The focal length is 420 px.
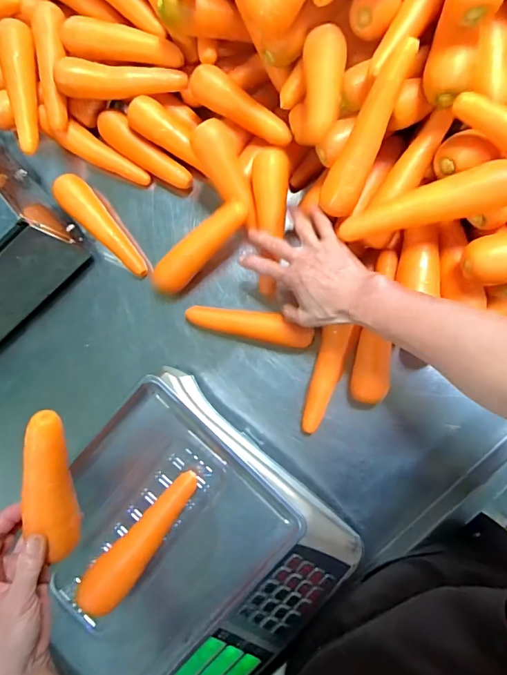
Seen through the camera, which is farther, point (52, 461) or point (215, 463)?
point (215, 463)

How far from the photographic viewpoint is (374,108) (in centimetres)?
42.4

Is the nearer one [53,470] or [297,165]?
[53,470]

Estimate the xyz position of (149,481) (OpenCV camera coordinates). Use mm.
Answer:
(-116, 160, 465)

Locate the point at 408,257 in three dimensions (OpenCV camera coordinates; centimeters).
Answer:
(17.5, -9.1, 47.4)

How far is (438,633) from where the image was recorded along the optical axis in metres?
0.255

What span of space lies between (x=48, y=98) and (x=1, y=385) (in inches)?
16.28

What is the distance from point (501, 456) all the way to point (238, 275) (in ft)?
1.328

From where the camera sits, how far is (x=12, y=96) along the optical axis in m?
0.576

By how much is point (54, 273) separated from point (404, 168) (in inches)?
18.19

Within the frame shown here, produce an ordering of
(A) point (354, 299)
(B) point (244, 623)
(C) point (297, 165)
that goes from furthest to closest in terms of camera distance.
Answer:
1. (C) point (297, 165)
2. (B) point (244, 623)
3. (A) point (354, 299)

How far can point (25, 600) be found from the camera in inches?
13.10

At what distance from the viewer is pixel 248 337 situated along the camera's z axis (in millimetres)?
559

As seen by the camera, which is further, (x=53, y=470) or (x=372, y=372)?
(x=372, y=372)

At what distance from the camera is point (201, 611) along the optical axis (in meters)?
0.455

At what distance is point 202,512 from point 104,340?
0.290m

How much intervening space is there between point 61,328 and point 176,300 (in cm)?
18.4

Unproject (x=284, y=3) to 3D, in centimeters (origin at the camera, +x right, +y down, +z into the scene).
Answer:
(3.1, -33.5, 41.9)

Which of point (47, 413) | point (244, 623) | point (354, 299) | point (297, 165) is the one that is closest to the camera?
point (47, 413)

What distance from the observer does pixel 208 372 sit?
0.588 metres

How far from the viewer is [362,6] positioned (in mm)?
434

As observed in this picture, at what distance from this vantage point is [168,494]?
448mm

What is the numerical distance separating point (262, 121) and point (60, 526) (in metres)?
0.491
